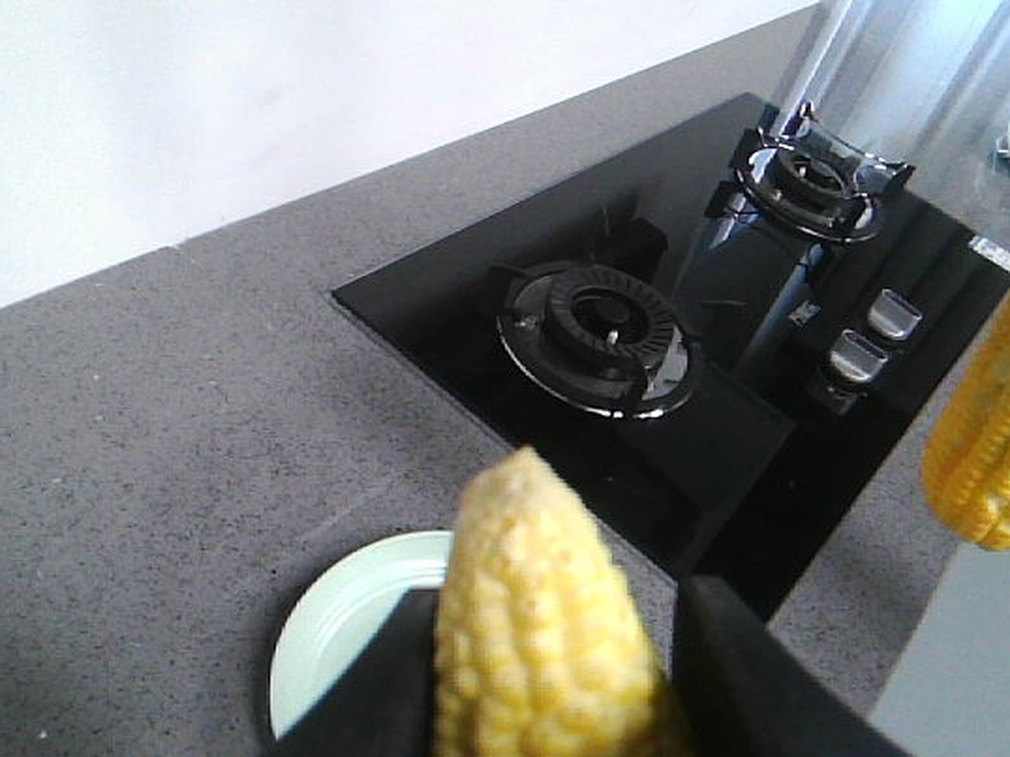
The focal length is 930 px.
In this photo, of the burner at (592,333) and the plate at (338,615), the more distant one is the burner.
